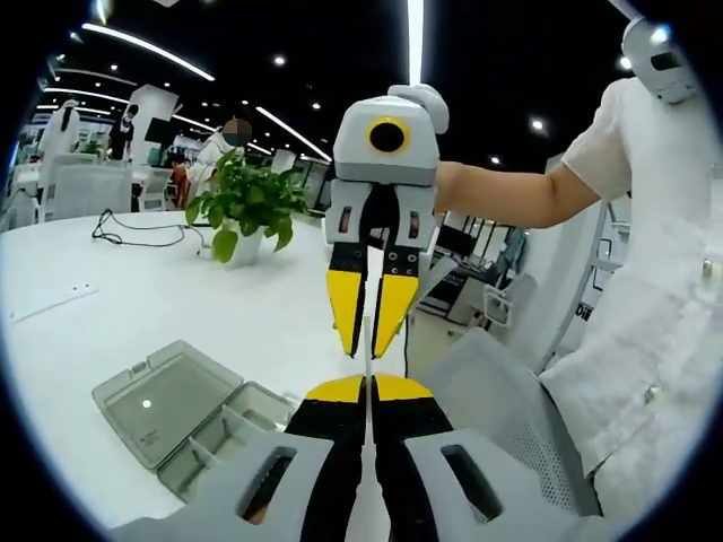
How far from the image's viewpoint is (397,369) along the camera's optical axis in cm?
41.2

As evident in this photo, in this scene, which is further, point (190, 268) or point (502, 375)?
point (190, 268)

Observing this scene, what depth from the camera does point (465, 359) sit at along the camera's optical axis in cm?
31.0

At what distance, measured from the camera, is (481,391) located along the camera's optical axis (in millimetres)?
248

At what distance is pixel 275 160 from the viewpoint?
15.760 ft

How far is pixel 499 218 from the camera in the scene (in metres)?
0.288

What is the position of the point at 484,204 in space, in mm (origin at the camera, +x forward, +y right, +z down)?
(277, 153, -85)

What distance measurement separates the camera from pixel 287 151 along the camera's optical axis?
4774mm

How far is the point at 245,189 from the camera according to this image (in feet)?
1.771

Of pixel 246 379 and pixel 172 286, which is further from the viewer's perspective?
pixel 172 286

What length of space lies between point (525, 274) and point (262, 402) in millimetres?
2613

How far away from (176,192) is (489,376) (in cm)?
459.4

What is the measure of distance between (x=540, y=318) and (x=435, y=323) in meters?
1.304

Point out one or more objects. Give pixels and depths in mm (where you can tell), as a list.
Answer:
- box (231, 420): 172 mm
- divider (367, 378)

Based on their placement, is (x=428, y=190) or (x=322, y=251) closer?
(x=428, y=190)

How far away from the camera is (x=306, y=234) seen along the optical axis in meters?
1.435

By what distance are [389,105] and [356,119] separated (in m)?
0.023

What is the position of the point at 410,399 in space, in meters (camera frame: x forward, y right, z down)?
(0.079, 0.016, 0.048)
